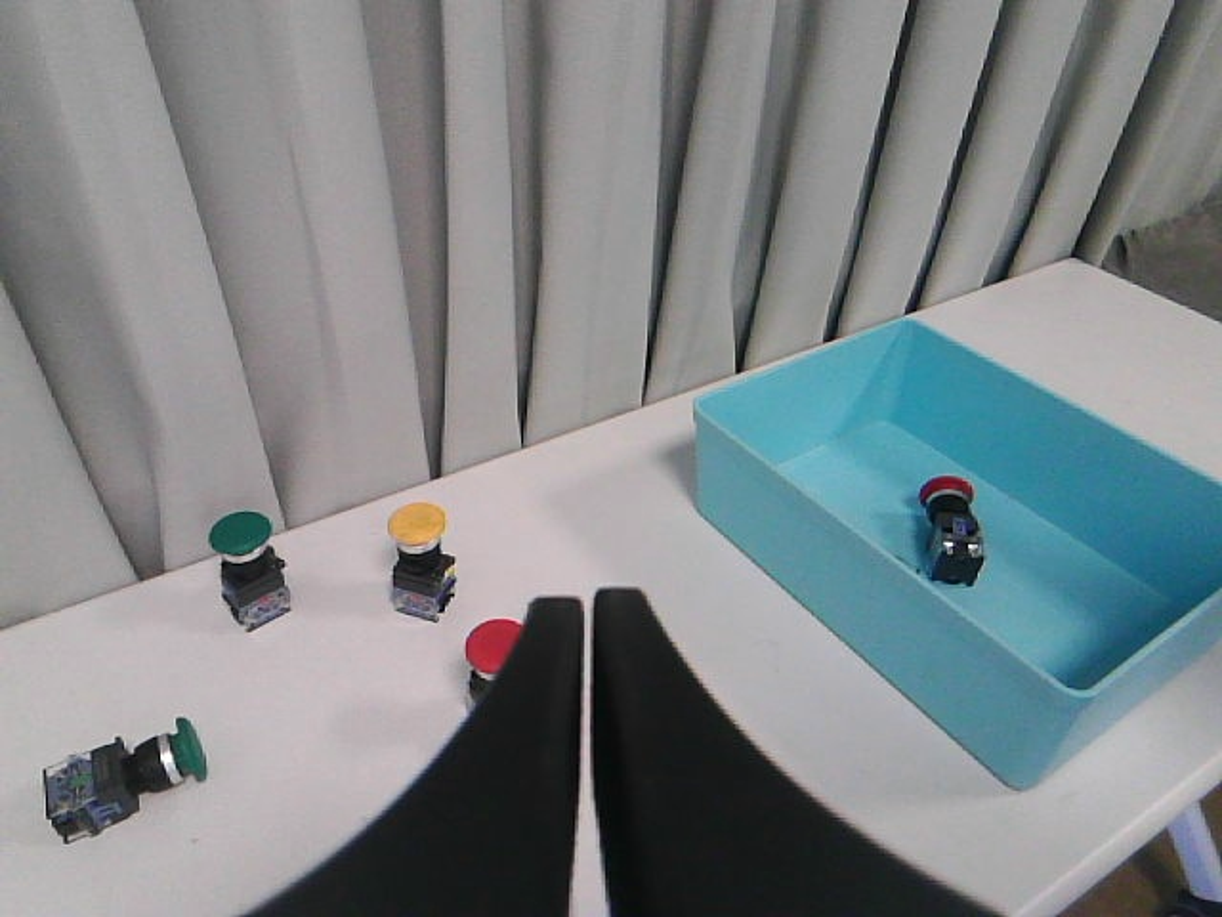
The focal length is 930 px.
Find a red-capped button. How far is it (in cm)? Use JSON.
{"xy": [489, 644], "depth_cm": 53.2}
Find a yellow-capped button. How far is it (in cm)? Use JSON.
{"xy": [417, 524], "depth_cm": 60.6}
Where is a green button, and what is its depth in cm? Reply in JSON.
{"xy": [239, 533], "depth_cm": 60.1}
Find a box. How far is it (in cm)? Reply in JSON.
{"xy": [1093, 602], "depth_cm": 66.6}
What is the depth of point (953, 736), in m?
0.57
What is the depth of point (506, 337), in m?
0.71
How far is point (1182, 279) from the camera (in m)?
1.11
